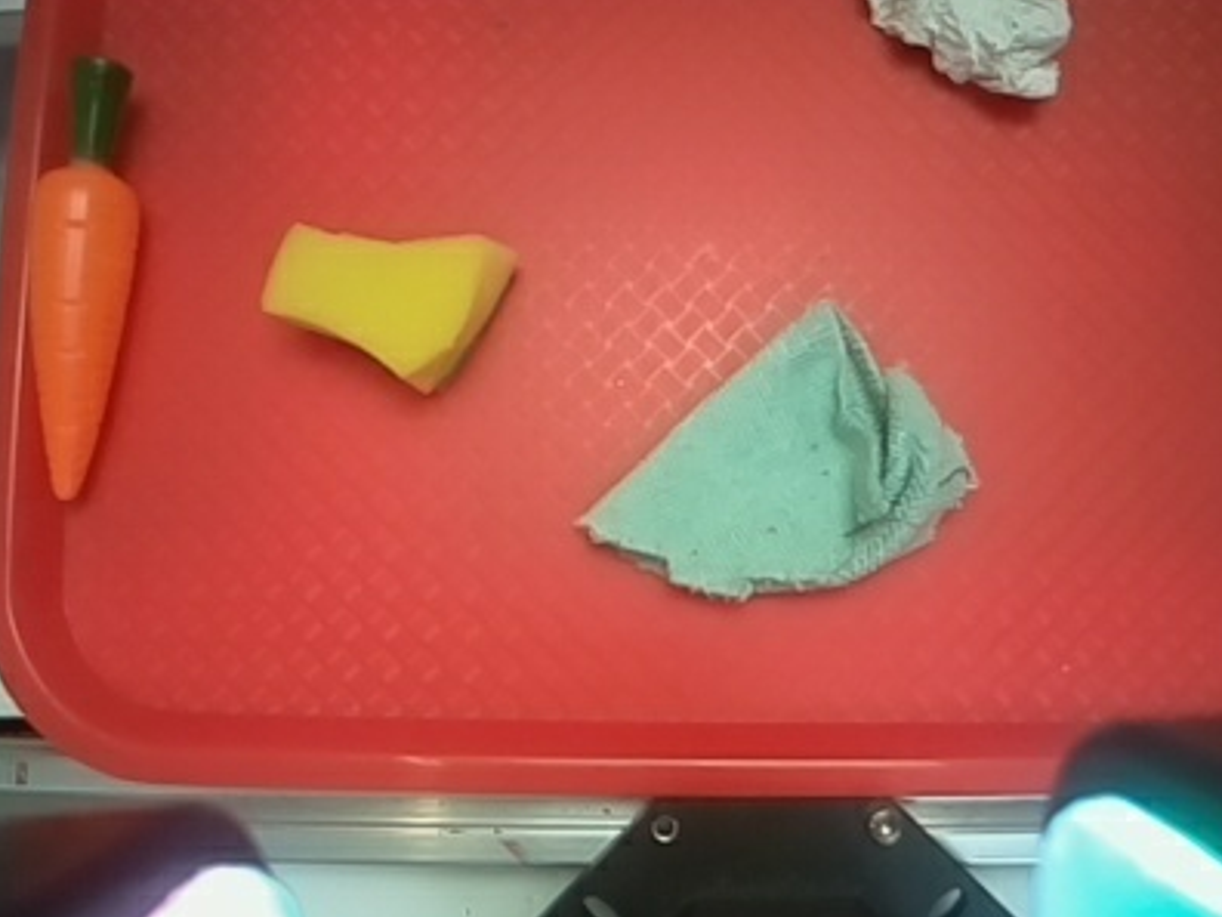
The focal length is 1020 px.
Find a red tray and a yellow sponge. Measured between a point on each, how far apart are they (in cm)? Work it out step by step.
Red tray: at (671, 745), depth ~ 28.1 cm
Yellow sponge: at (390, 297), depth ~ 26.6 cm
Gap in the image plane ~ 14.1 cm
Depth gap = 28.1 - 26.6 = 1.5 cm
Total distance = sqrt(gap in the image plane**2 + depth gap**2) = sqrt(14.1**2 + 1.5**2) = 14.2 cm
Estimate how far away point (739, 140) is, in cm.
30.2
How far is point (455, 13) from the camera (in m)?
0.303
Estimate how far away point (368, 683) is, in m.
0.287
